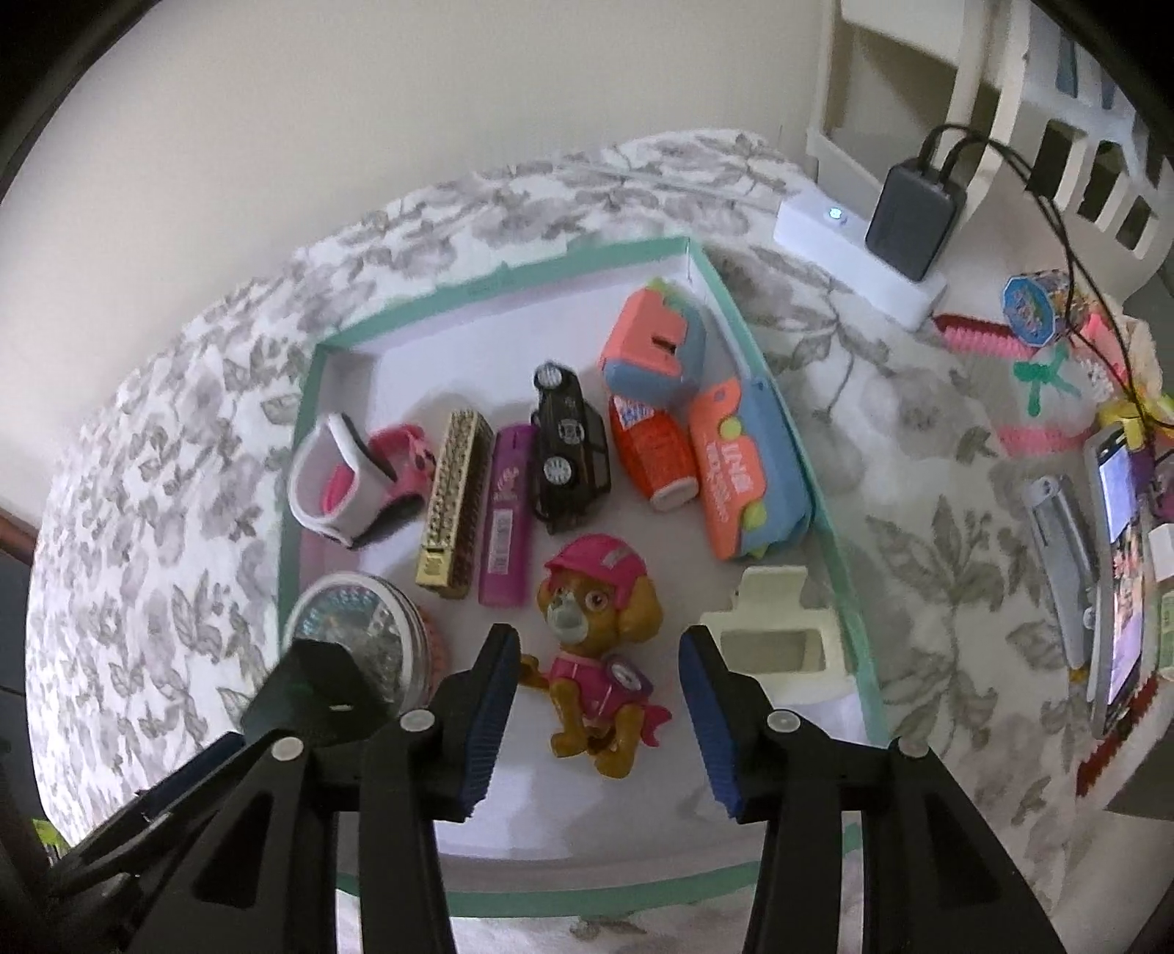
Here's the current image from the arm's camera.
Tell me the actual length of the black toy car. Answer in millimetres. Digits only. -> 66
